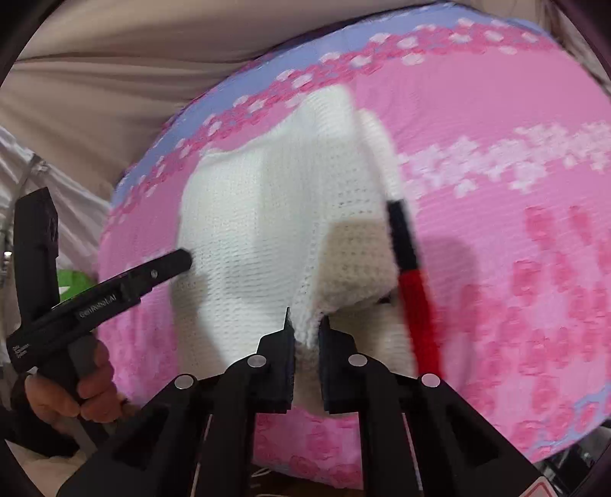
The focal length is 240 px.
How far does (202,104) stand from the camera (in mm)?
497

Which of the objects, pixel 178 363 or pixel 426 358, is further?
pixel 178 363

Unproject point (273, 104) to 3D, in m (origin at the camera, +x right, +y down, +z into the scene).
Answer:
(-0.052, -0.244, 0.322)

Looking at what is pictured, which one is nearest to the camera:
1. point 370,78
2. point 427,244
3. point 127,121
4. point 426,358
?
point 426,358

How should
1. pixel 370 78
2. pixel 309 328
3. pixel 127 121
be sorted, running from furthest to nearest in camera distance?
1. pixel 127 121
2. pixel 370 78
3. pixel 309 328

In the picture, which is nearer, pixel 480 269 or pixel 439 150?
pixel 480 269

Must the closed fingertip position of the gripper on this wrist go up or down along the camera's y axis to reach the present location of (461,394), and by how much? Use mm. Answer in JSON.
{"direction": "down", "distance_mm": 60}

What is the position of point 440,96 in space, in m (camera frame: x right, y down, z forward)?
(0.155, -0.183, 0.191)

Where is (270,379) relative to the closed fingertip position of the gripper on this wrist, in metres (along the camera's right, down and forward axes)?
(-0.013, 0.006, -0.056)

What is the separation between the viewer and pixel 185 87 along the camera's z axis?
0.491 metres

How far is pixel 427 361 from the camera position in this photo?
131 mm

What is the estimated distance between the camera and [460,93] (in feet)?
0.590

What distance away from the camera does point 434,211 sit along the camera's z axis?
0.167 meters

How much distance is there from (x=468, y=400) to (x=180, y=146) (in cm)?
64.3

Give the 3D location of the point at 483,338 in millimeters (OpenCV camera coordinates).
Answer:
(124, 58, 122)

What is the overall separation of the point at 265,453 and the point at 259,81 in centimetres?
59.5

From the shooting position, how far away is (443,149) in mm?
177

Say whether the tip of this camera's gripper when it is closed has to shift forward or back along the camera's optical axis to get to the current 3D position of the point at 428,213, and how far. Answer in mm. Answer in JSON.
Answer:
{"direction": "forward", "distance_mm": 41}

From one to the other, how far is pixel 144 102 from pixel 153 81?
10.4cm

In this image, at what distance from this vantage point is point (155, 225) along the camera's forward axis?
1.243 feet

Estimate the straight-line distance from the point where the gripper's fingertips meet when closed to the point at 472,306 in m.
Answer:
0.117

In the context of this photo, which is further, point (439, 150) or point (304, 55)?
point (304, 55)

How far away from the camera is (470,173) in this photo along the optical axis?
160 mm

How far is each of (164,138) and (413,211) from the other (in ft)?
2.395

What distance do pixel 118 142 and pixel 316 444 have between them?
0.979 metres

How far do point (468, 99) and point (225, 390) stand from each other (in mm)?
324

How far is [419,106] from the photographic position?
0.657 ft
